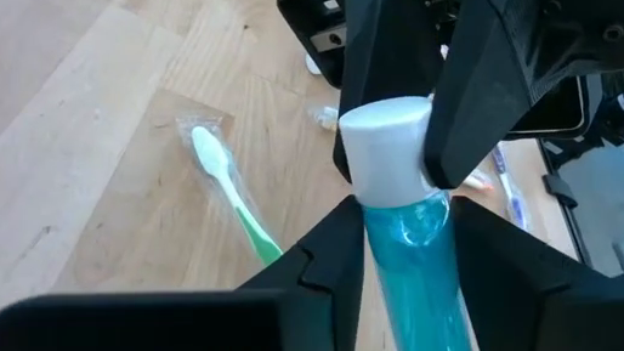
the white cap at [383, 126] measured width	1.7 centimetres
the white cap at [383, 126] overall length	2.6 centimetres
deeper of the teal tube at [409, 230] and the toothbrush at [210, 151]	the toothbrush
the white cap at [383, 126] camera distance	8.4 centimetres
